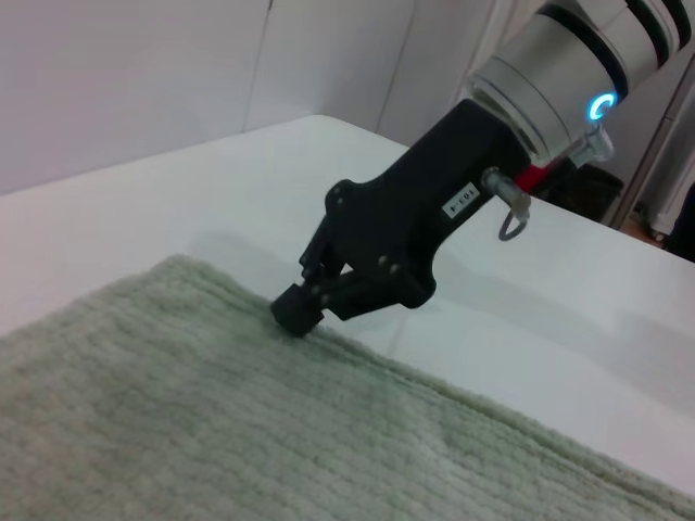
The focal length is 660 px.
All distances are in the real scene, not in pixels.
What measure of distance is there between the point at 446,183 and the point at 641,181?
10.593ft

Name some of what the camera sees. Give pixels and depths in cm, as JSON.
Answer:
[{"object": "towel", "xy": [163, 424], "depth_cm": 26.6}]

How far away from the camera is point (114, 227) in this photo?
404 millimetres

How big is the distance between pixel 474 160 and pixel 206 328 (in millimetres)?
152

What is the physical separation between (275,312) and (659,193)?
3.378 m

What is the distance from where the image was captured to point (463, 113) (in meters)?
0.303

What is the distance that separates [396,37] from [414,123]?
267 millimetres

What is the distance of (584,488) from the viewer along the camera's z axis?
0.976ft

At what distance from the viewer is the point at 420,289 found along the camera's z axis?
29.9cm

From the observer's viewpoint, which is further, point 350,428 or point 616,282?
point 616,282

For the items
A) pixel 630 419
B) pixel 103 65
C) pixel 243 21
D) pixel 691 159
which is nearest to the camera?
pixel 630 419

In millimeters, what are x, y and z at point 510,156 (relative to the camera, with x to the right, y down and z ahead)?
(76, -47, 295)

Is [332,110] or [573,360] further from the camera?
[332,110]

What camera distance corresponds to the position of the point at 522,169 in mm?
303

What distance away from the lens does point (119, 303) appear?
0.328 metres

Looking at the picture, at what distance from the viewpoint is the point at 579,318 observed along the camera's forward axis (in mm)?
476

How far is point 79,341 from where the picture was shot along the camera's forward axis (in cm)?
29.5

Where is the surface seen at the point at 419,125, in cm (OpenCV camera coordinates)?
(14.2, -24.8, 118.6)
